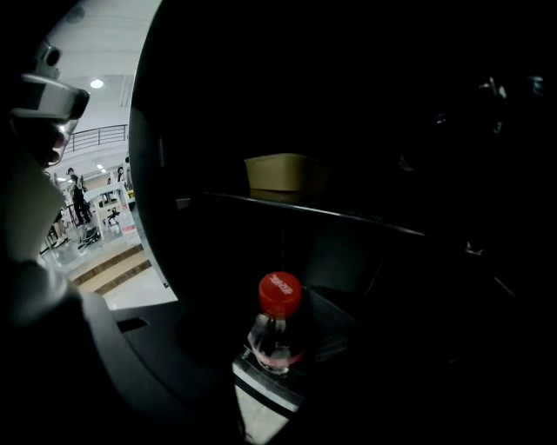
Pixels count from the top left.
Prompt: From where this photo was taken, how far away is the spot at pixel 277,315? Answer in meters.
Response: 0.078 m

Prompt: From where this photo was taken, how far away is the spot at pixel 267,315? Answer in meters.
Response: 0.081 m

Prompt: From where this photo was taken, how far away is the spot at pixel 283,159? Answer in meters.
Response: 0.155 m

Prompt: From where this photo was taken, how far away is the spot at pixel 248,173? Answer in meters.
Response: 0.202 m

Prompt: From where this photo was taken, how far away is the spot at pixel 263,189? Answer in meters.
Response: 0.192 m

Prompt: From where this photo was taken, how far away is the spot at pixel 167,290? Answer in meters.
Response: 0.933 m

